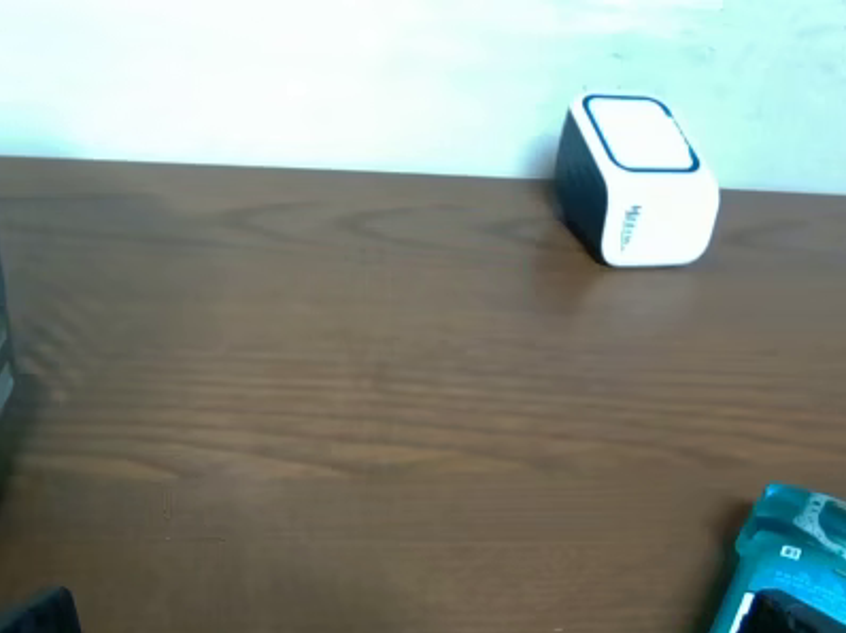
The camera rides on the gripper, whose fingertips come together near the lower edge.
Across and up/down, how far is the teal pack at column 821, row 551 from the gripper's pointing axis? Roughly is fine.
It's 15 cm right and 9 cm down.
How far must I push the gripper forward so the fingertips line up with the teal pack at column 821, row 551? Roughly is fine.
Around 13 cm to go.
